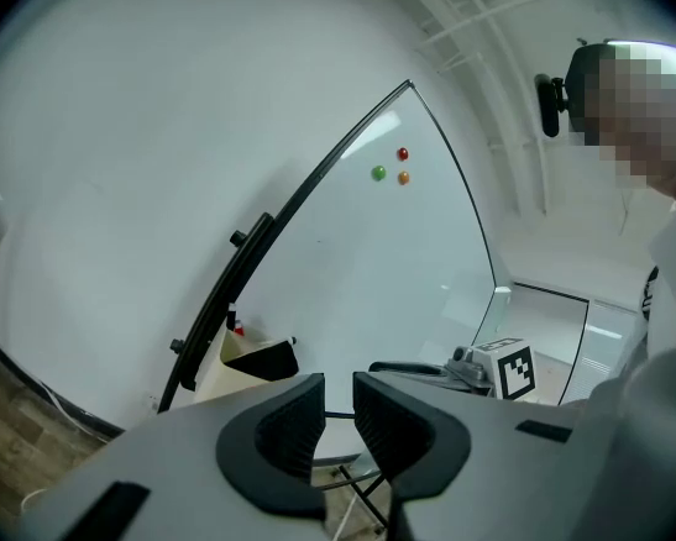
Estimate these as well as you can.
The box near (249, 353) is how far from the point at (417, 287)? No need to be exact.
Answer:
roughly 451 millimetres
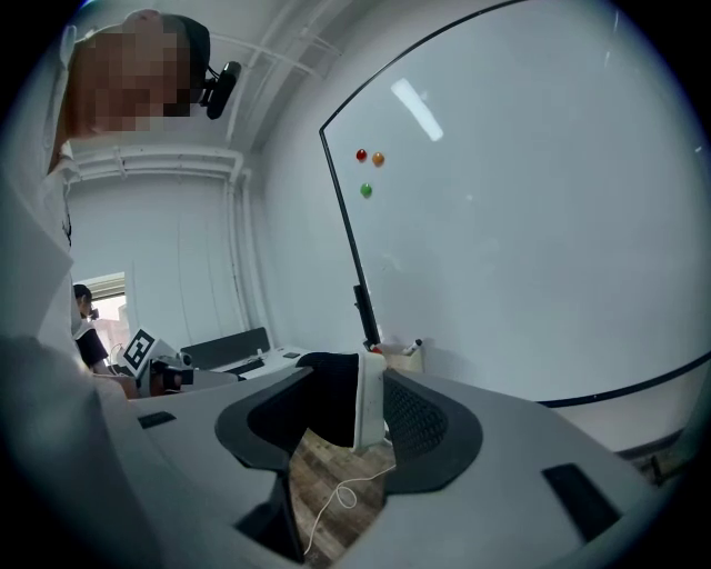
The eraser near (353, 403) is how far from the box near (403, 360)? No need to be exact.
Answer:
roughly 246 millimetres
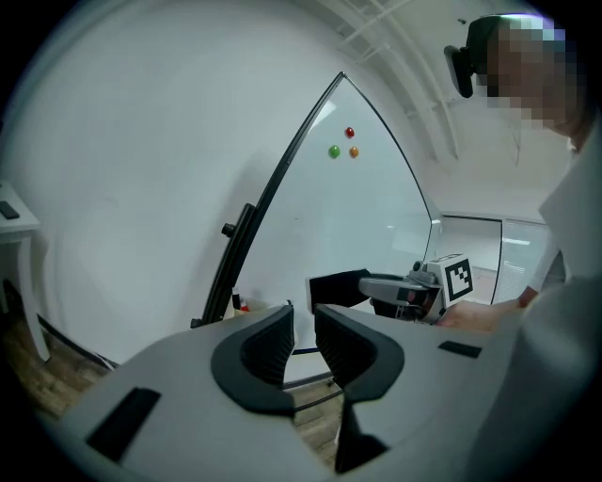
The point at (369, 282) is how far from the eraser near (339, 287)? No need to be exact.
Answer:
roughly 44 millimetres
